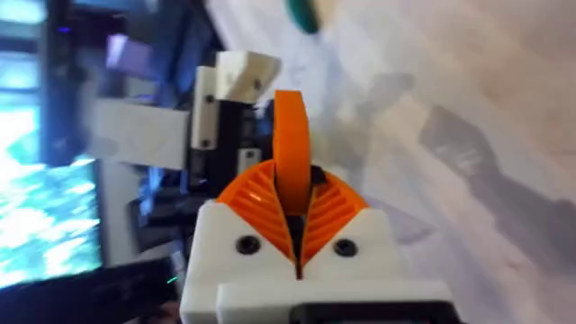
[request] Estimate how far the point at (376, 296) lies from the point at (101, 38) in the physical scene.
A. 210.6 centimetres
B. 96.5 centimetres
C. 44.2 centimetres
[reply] A.
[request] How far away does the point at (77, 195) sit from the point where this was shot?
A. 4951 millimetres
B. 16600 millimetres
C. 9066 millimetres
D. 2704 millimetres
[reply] D.
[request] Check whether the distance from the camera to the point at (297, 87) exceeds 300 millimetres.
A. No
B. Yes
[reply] B.
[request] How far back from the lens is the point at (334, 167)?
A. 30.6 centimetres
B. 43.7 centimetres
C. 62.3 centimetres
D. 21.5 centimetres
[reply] B.
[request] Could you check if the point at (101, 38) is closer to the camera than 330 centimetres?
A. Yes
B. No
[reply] A.
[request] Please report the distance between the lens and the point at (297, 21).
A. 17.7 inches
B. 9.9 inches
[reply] A.
